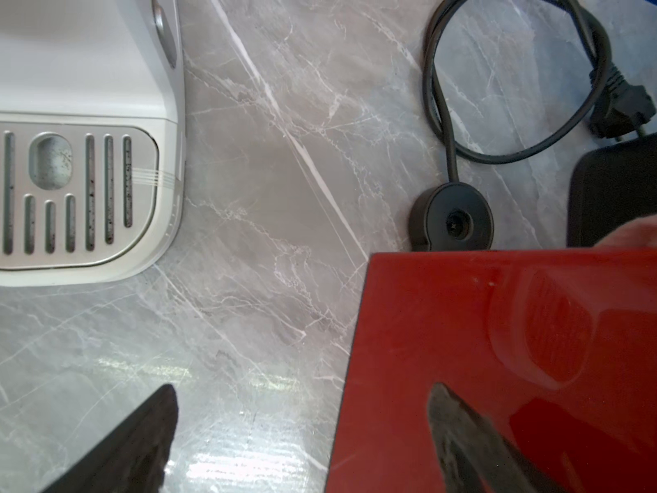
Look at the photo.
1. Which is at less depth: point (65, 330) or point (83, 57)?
point (83, 57)
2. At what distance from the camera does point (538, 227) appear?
25.7 centimetres
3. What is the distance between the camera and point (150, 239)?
14.3 centimetres
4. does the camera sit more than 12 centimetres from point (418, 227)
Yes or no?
yes
